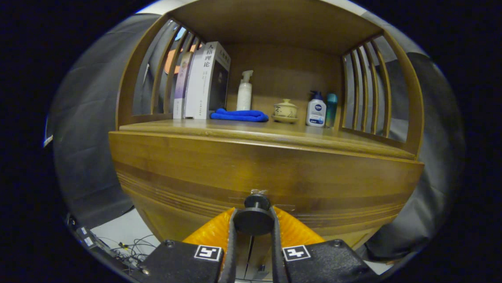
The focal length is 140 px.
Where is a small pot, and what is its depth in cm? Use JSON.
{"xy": [285, 109], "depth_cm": 38.6}
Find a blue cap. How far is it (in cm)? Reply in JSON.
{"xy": [332, 98], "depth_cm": 39.4}
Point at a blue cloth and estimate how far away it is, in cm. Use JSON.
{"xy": [253, 116], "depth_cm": 33.8}
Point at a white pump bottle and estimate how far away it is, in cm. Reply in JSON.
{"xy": [245, 87], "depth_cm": 40.6}
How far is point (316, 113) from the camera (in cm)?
41.9
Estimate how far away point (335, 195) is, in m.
0.146
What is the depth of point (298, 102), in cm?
44.8
